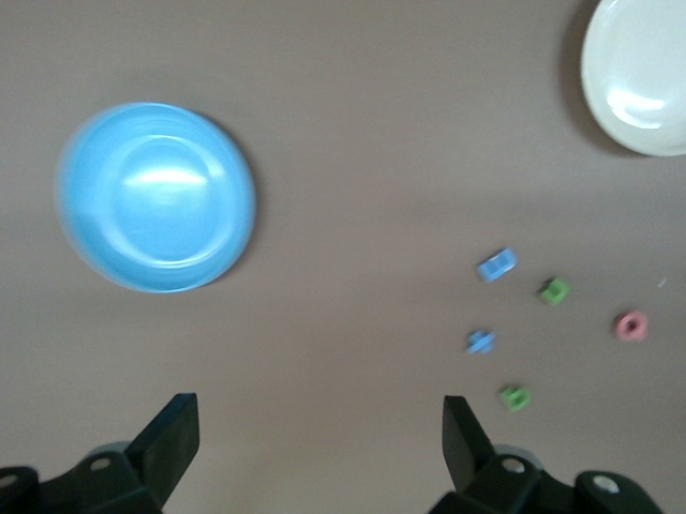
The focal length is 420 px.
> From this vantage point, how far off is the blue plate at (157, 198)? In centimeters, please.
Approximately 45.3 cm.
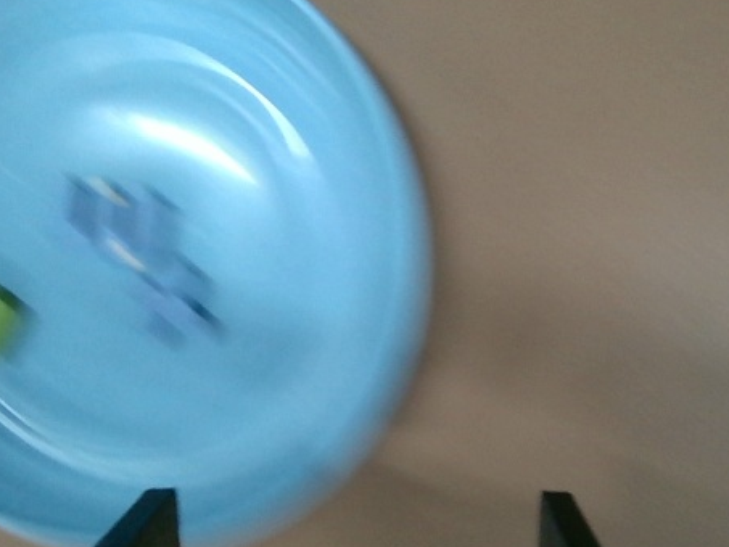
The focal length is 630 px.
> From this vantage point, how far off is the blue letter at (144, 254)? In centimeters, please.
Approximately 21.6 cm.
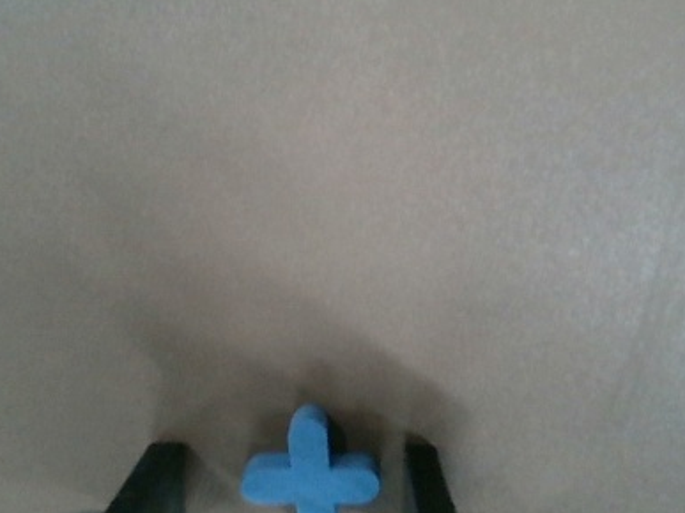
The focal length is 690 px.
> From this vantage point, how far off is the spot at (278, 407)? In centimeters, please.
Approximately 15.1 cm.
